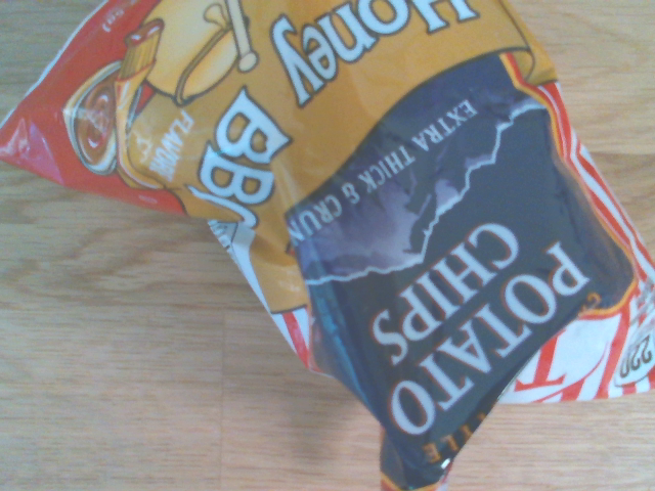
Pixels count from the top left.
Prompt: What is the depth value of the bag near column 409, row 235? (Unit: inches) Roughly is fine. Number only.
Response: 5

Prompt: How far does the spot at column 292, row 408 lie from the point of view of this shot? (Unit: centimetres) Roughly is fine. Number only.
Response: 18

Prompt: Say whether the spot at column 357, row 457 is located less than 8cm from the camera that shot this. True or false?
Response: False.

